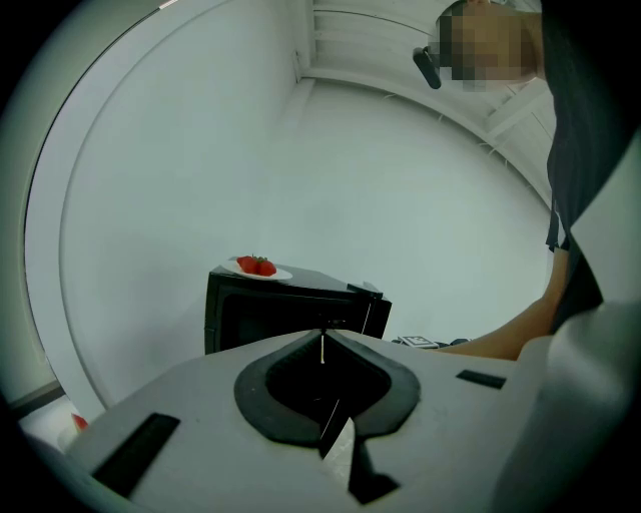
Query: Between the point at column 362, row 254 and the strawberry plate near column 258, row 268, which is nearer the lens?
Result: The strawberry plate near column 258, row 268 is the nearer one.
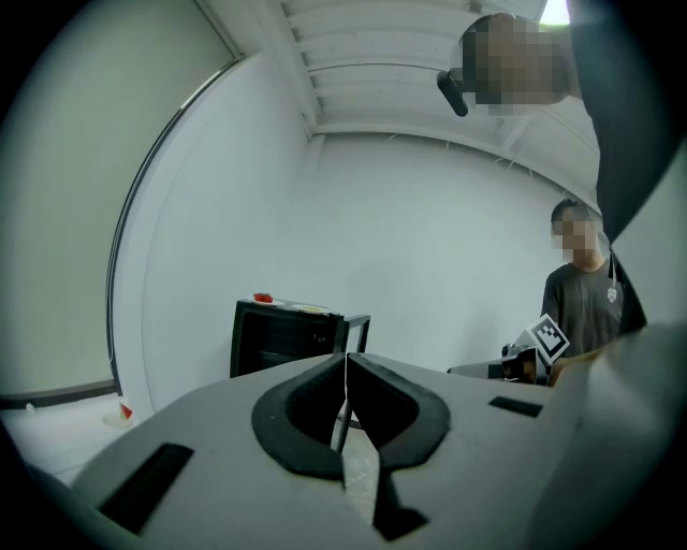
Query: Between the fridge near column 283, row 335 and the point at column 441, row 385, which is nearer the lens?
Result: The point at column 441, row 385 is the nearer one.
